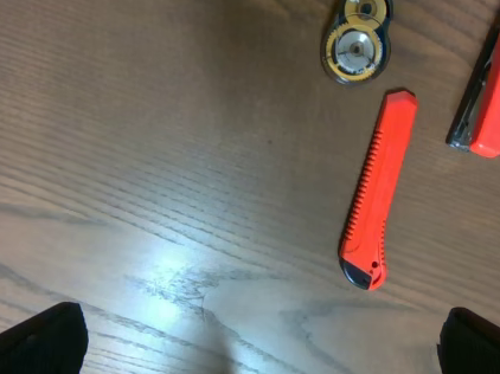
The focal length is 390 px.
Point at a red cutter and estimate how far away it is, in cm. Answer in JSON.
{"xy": [361, 247], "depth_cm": 28.3}
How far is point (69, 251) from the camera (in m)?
0.285
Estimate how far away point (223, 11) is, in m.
0.266
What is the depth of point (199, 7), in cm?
26.5
